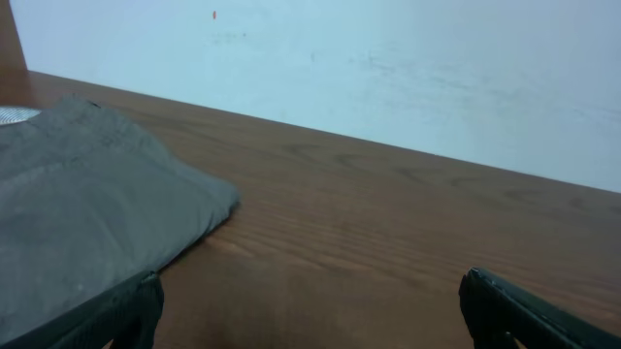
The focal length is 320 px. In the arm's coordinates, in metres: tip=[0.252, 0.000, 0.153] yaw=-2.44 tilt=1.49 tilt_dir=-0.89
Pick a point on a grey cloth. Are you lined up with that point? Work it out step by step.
Grey cloth: at (109, 205)
Where the gripper would land if lowered vertically: below the image
Error right in the image ≈ -0.153 m
Error up in the image ≈ 0.155 m
Image right, in the arm's axes = (cos(yaw), sin(yaw)) = (cos(-2.44), sin(-2.44)) = (-0.764, -0.645)
Image up, in the arm's axes = (-sin(yaw), cos(yaw)) = (0.645, -0.764)
Move = error right * image right + error up * image up = -0.153 * (-0.764, -0.645) + 0.155 * (0.645, -0.764) = (0.217, -0.020) m
New position = tip + move = (0.252, 0.000) + (0.217, -0.020) = (0.469, -0.020) m
Distance to move = sqrt(0.217^2 + (-0.020)^2) = 0.218 m
Lined up (within 0.02 m)? 0.218 >= 0.02, so no
